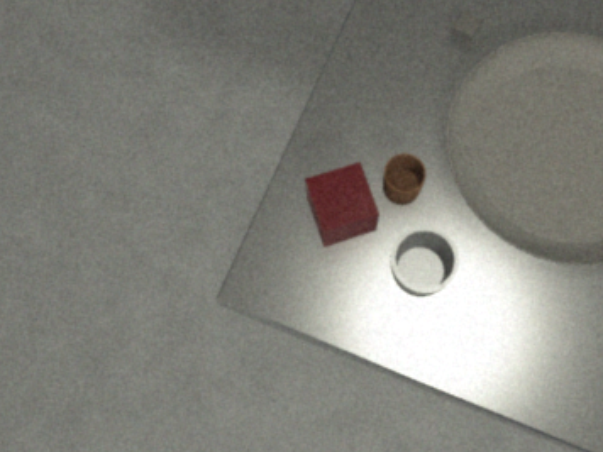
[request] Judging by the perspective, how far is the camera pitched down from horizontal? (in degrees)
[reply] About 73 deg
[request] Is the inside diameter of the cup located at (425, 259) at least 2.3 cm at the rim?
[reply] Yep
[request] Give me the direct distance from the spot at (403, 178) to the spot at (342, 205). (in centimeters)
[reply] About 7.8 cm
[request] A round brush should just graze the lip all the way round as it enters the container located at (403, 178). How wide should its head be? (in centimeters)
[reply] About 3.2 cm
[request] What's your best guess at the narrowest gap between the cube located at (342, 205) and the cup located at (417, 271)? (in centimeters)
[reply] About 2.3 cm
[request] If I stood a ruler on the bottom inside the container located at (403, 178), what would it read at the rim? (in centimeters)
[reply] About 3.1 cm
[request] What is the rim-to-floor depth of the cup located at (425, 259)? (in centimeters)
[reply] About 3.8 cm
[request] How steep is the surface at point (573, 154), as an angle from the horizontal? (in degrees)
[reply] About 0 deg
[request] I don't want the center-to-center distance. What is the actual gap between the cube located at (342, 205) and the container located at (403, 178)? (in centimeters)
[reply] About 1.6 cm
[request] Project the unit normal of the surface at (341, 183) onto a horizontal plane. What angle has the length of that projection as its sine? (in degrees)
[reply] About 0 deg
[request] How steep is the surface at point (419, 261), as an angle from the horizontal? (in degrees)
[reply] About 0 deg
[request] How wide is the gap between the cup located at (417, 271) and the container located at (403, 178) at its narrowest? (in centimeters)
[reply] About 3.0 cm
